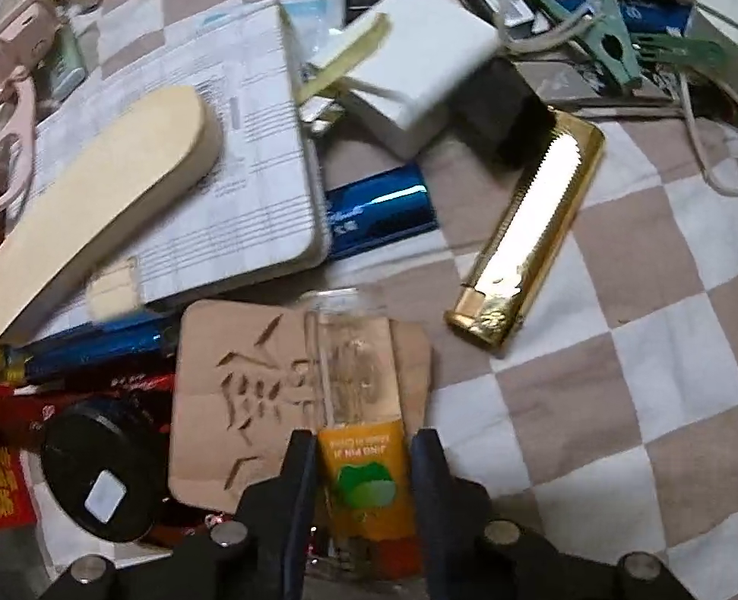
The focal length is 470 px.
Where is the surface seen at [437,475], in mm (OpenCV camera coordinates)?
(14, 37, 92)

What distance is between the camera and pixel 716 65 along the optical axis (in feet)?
0.43

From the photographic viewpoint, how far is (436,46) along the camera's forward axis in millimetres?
144

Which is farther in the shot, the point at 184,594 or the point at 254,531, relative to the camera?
the point at 254,531

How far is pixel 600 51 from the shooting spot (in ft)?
0.47

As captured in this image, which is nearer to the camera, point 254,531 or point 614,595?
point 614,595

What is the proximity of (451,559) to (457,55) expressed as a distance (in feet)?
0.48

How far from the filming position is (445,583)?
0.214 ft

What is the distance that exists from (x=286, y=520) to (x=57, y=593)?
45mm

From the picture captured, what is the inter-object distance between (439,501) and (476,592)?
23mm

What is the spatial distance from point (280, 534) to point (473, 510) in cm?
3.6

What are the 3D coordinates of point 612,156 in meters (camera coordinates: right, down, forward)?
(0.087, -0.052, 0.146)

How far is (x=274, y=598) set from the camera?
0.06 metres

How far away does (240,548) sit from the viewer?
0.224 feet

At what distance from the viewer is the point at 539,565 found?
0.203 feet

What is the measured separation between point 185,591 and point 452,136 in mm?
153

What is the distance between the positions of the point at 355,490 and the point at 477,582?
4.6 centimetres

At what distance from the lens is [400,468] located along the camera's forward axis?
105 mm

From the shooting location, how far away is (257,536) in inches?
2.93

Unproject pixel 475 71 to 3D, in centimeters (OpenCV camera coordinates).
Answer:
(3.7, -7.9, 14.4)
